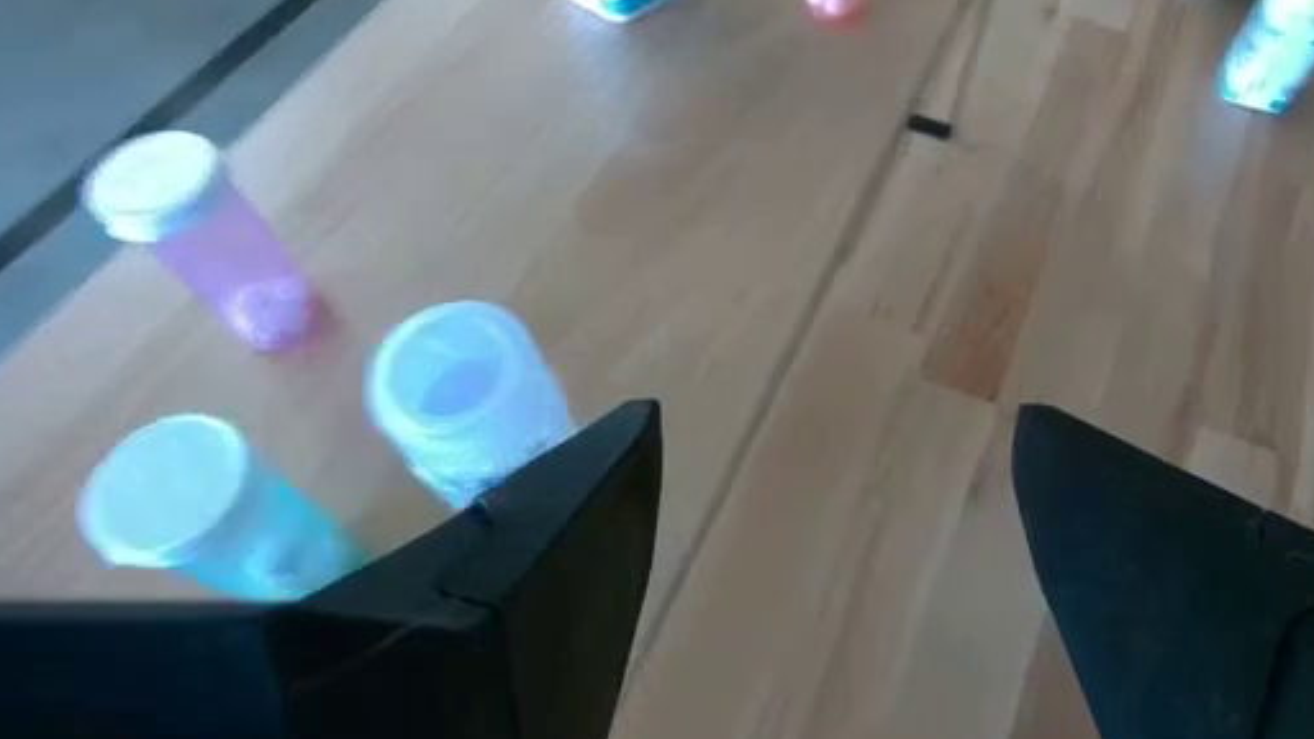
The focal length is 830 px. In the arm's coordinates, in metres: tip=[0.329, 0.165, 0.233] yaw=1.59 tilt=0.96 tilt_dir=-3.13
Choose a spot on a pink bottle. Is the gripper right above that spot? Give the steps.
Pink bottle: pixel (165, 201)
Where the gripper would land: (807, 727)
Error right in the image ≈ -0.143 m
Error up in the image ≈ 0.073 m
Image right, in the arm's axes = (cos(yaw), sin(yaw)) = (cos(1.59), sin(1.59)) = (-0.019, 1.000)
Image up, in the arm's axes = (-sin(yaw), cos(yaw)) = (-1.000, -0.019)
Move = error right × image right + error up × image up = -0.143 × (-0.019, 1.000) + 0.073 × (-1.000, -0.019) = (-0.070, -0.144) m
Target = tip + move = (0.329, 0.165) + (-0.070, -0.144) = (0.259, 0.021) m
Distance to move = √((-0.070)² + (-0.144)²) = 0.160 m
Lined up (within 0.02 m)? 0.160 ≥ 0.02, so no
